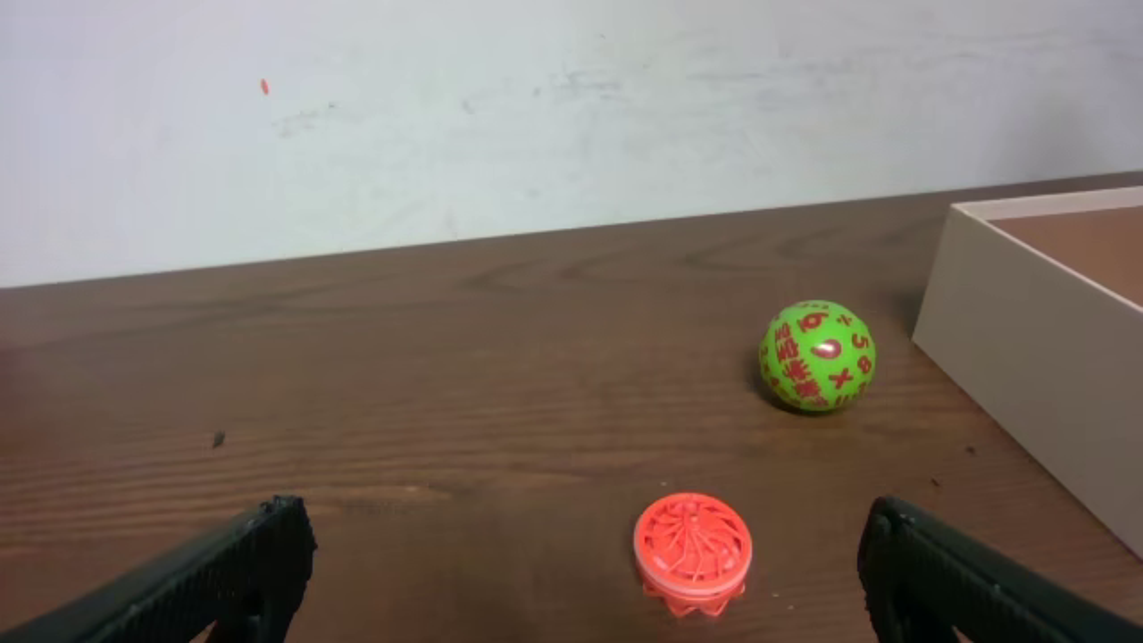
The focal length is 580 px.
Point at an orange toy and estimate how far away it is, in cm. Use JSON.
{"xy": [692, 534], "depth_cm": 26.0}
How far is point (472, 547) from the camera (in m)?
0.29
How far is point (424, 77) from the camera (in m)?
0.51
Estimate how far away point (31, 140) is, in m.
0.51
